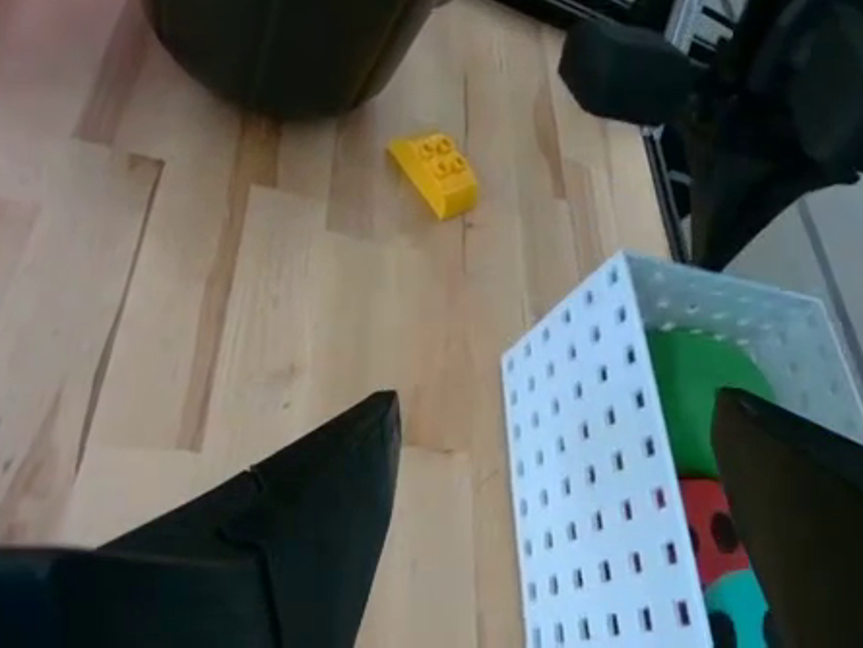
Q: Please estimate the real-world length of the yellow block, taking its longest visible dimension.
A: Roughly 2.3 inches
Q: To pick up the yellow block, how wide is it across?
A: Roughly 1.6 inches
